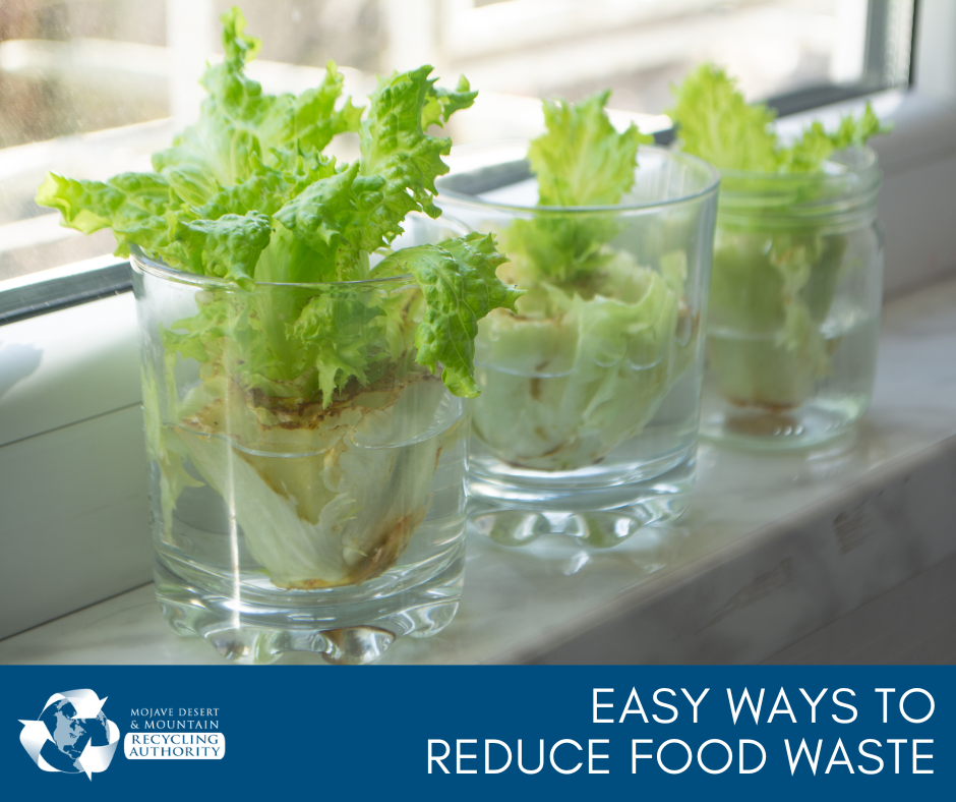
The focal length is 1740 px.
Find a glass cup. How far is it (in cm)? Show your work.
Pixel: (299, 466)
Endpoints: (241, 289), (357, 662)
Span in pixels = √((357 − 241)² + (662 − 289)²) = 391 px
Physical span ≈ 9.6 cm
Depth = focal length × physical span ÷ span in pixels = 1740 × 9.6 ÷ 391 = 42.7 cm
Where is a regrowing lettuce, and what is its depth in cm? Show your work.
Pixel: (293, 334)
Endpoints: (236, 12), (334, 582)
Span in pixels = √((334 − 236)² + (582 − 12)²) = 578 px
Physical span ≈ 13.9 cm
Depth = focal length × physical span ÷ span in pixels = 1740 × 13.9 ÷ 578 = 41.8 cm
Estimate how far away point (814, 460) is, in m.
0.569
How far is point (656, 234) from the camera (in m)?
0.486
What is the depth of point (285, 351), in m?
0.413
